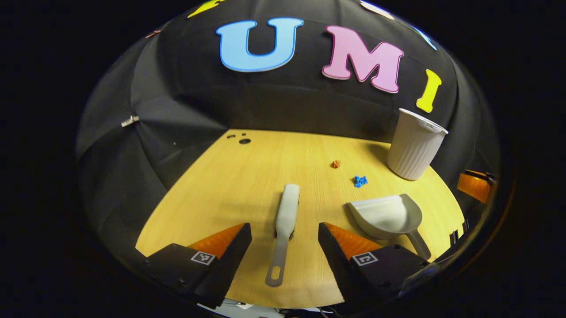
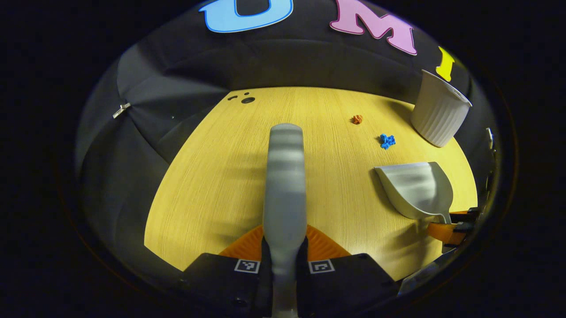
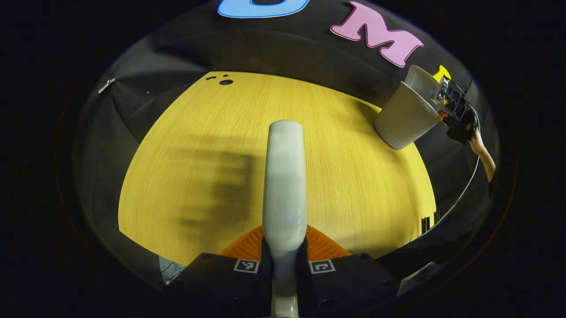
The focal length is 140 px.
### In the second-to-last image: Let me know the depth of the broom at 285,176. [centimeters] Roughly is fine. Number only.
12

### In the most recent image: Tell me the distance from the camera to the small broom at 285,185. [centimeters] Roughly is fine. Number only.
11

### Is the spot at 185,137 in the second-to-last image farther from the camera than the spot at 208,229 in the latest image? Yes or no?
Yes.

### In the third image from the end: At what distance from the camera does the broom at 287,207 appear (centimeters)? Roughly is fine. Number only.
25

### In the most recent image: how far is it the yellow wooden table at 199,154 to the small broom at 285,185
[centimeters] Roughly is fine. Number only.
23

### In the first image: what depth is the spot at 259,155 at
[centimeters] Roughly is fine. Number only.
50

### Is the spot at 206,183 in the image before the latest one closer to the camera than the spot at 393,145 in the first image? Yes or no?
Yes.

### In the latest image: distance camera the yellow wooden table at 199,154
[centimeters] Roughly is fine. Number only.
26

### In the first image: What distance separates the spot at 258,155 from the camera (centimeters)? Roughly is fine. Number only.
50

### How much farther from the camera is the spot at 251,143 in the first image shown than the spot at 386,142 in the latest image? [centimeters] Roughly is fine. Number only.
15

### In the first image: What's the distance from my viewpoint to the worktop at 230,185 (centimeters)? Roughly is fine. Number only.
36

